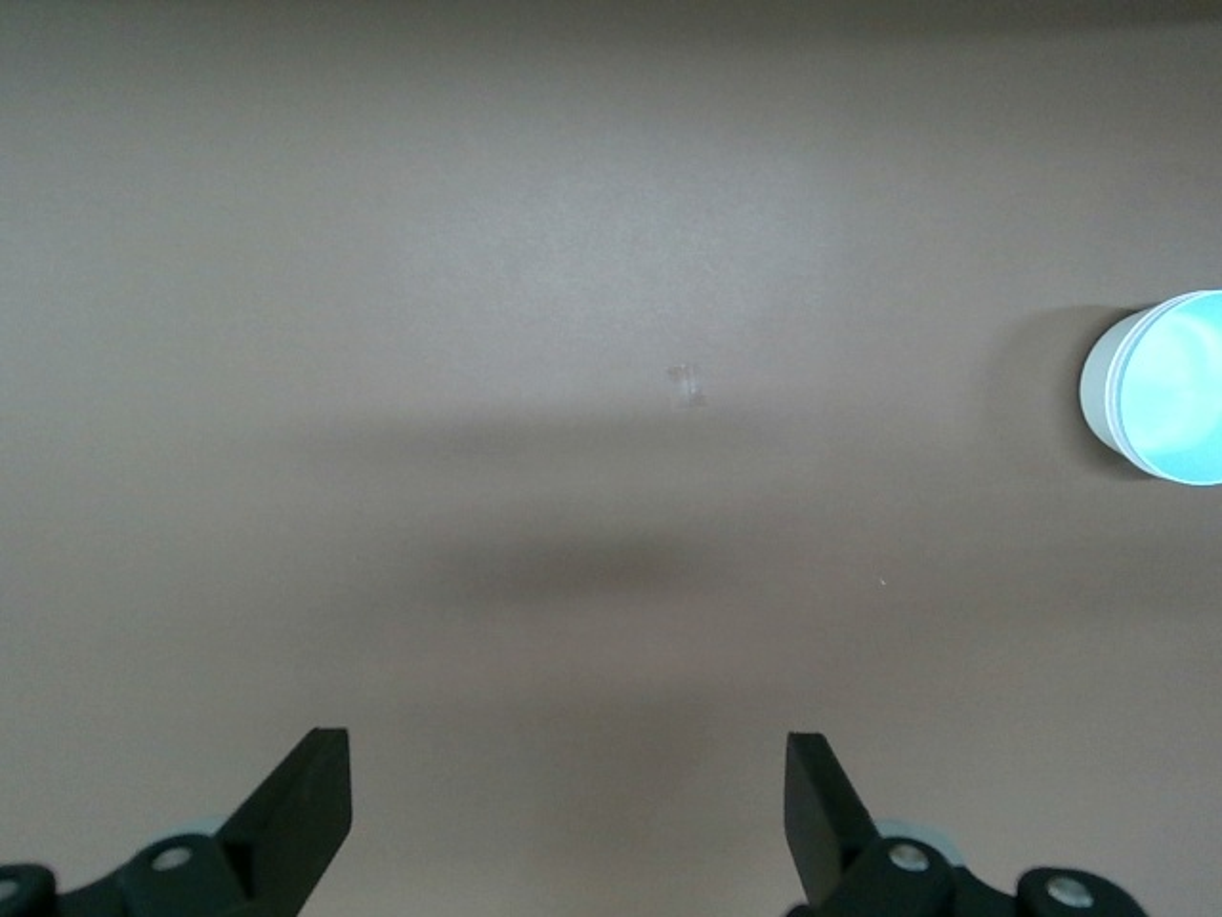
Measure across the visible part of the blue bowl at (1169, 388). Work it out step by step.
True span ≈ 10.7 cm
Edge pixels: (1149, 308), (1149, 474)
Apparent span = 474 − 308 = 166 px
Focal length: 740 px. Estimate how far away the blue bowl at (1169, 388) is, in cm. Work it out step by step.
Depth = focal length × true span / apparent span = 740 × 10.7 / 166 = 47.7 cm
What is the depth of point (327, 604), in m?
0.523
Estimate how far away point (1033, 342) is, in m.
0.502
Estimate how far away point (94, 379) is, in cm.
49.1
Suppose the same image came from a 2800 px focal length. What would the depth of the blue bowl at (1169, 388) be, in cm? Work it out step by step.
Depth = focal length × true span / apparent span = 2800 × 10.7 / 166 = 180.5 cm
